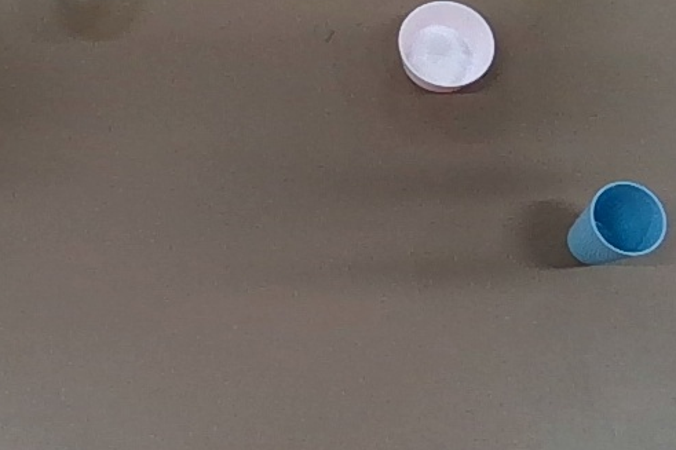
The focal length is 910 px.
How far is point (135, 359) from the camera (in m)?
1.06
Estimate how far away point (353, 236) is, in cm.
110.2
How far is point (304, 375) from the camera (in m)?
1.04
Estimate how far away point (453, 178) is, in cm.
112.3
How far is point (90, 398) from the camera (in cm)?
104.4
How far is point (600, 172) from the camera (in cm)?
112.4
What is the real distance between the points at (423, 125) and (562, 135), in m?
0.17
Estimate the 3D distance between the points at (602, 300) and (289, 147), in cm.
41.2
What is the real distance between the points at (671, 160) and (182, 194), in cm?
61.0
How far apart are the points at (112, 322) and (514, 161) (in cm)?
53.1
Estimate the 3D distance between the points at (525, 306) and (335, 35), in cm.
41.6
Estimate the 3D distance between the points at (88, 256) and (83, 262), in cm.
0.9
